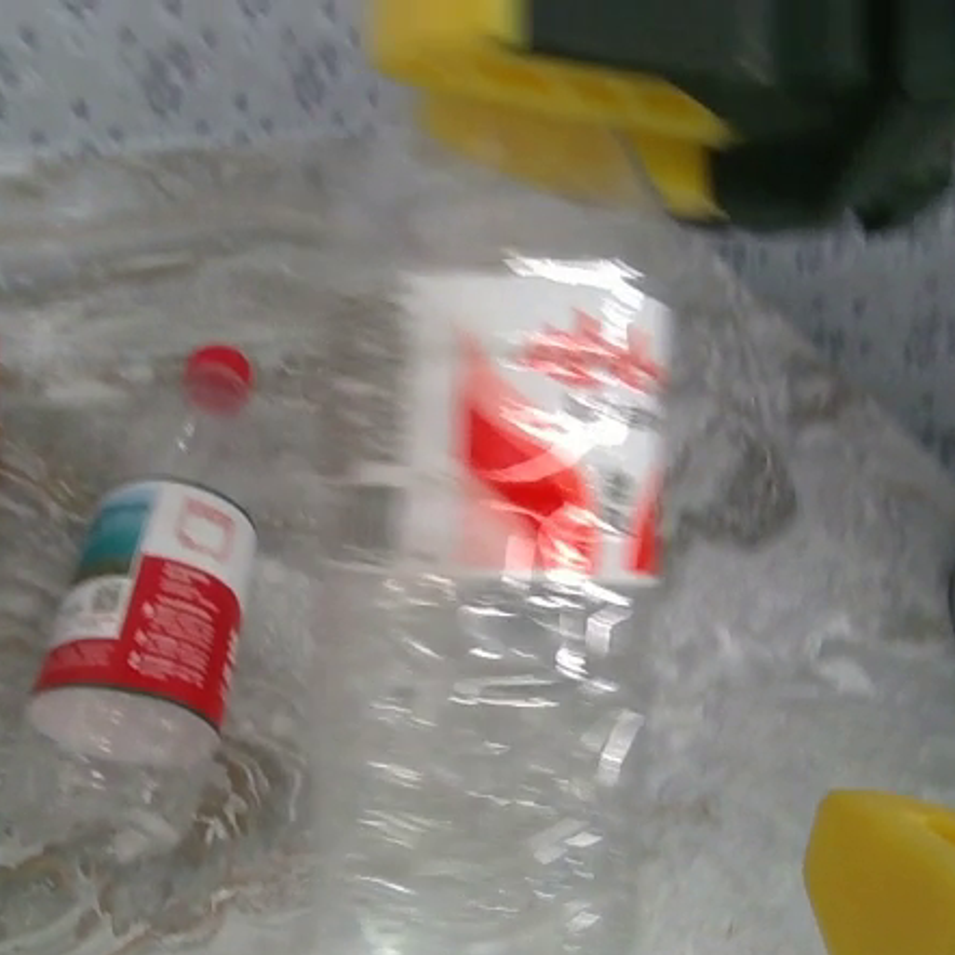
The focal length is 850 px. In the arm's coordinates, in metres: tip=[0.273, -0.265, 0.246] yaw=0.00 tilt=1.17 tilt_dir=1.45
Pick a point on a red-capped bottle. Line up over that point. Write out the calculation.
Red-capped bottle: at (152, 627)
Where the gripper would land: below the image
Offset right in the image ≈ -0.034 m
Offset up in the image ≈ 0.125 m
Image right, in the arm's axes = (cos(yaw), sin(yaw)) = (cos(0.00), sin(0.00)) = (1.000, 0.000)
Image up, in the arm's axes = (-sin(yaw), cos(yaw)) = (0.000, 1.000)
Move = offset right × image right + offset up × image up = -0.034 × (1.000, 0.000) + 0.125 × (0.000, 1.000) = (-0.034, 0.125) m
Target = tip + move = (0.273, -0.265) + (-0.034, 0.125) = (0.239, -0.140) m
Distance to move = √((-0.034)² + 0.125²) = 0.130 m
Already lined up (within 0.02 m)? 0.130 ≥ 0.02, so no
